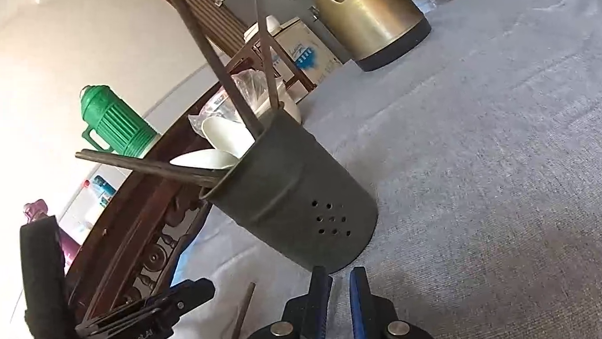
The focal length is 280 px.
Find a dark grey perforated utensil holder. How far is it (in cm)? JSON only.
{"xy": [288, 192], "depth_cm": 15.1}
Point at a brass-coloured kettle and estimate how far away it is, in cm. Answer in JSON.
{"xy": [376, 22], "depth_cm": 36.3}
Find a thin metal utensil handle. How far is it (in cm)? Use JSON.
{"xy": [267, 63], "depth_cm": 14.7}
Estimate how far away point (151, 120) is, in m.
1.476
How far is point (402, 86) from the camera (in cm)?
31.1
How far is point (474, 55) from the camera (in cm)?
24.3
